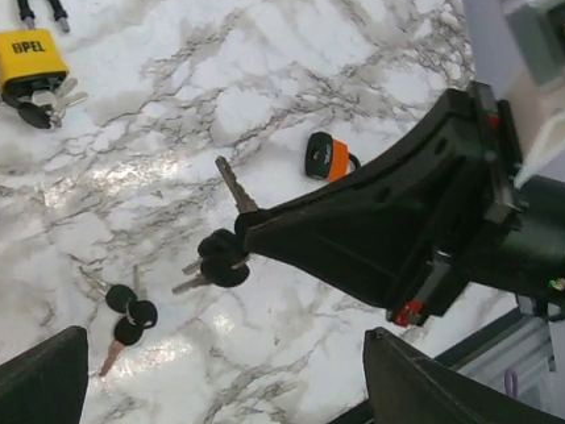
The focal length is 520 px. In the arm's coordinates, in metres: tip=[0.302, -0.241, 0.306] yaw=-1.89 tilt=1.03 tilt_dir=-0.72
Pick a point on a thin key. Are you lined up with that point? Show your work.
Thin key: pixel (246, 206)
Where the gripper would land, going straight down: (29, 309)
Error right in the picture ≈ 0.082 m
Error up in the picture ≈ 0.062 m
Picture right, in the arm's axes = (cos(yaw), sin(yaw)) = (cos(-1.89), sin(-1.89)) = (-0.314, -0.949)
Picture up, in the arm's axes = (-sin(yaw), cos(yaw)) = (0.949, -0.314)
Move = error right × picture right + error up × picture up = 0.082 × (-0.314, -0.949) + 0.062 × (0.949, -0.314) = (0.033, -0.097) m
Goal = tip + move = (0.302, -0.241) + (0.033, -0.097) = (0.335, -0.338) m
Length of the move = √(0.033² + (-0.097)²) = 0.102 m
Lined up (within 0.02 m)? 0.102 ≥ 0.02, so no
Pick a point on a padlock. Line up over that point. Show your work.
Padlock: pixel (32, 74)
Where the gripper would land, going straight down: (29, 309)
Error right in the picture ≈ -0.008 m
Error up in the picture ≈ 0.167 m
Picture right, in the arm's axes = (cos(yaw), sin(yaw)) = (cos(-1.89), sin(-1.89)) = (-0.314, -0.949)
Picture up, in the arm's axes = (-sin(yaw), cos(yaw)) = (0.949, -0.314)
Move = error right × picture right + error up × picture up = -0.008 × (-0.314, -0.949) + 0.167 × (0.949, -0.314) = (0.161, -0.045) m
Goal = tip + move = (0.302, -0.241) + (0.161, -0.045) = (0.463, -0.286) m
Length of the move = √(0.161² + (-0.045)²) = 0.167 m
Lined up to begin with (within 0.02 m)? 0.167 ≥ 0.02, so no
